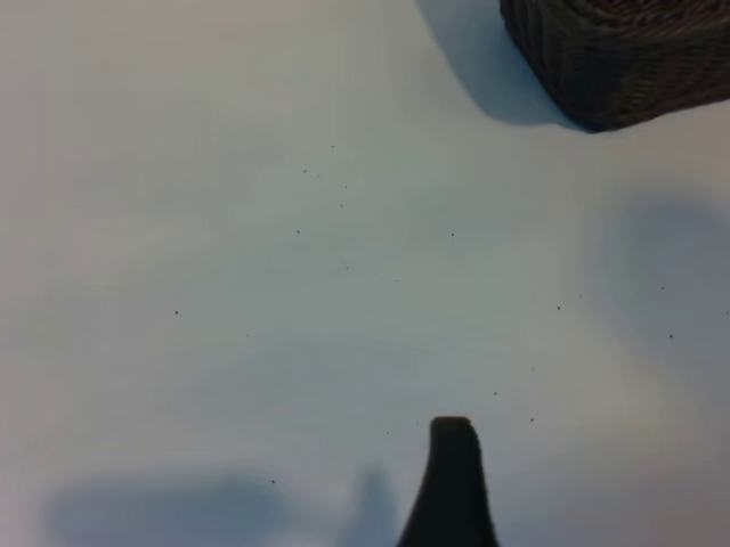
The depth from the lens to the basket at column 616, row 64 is 33.6 centimetres.
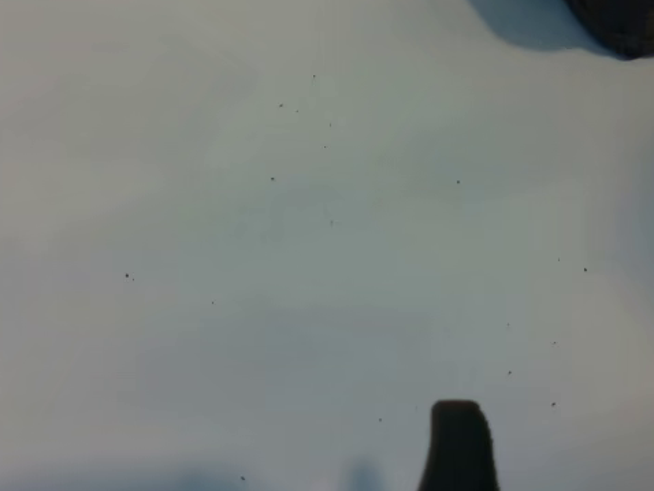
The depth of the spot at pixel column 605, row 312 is 31.8 centimetres.
